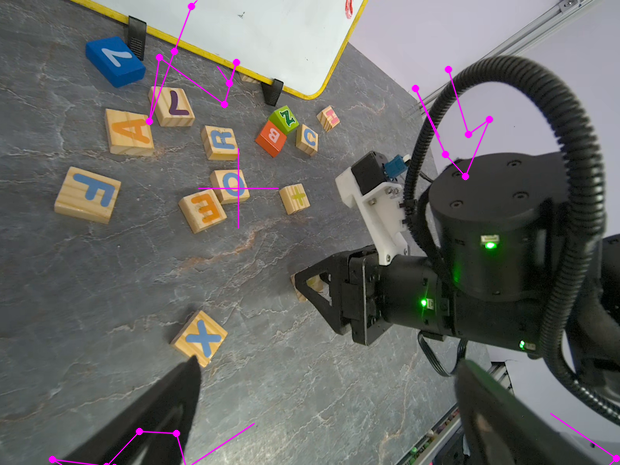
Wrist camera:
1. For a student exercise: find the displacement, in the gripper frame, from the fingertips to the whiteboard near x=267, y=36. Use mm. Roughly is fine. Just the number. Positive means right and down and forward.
[-61, -138, 302]
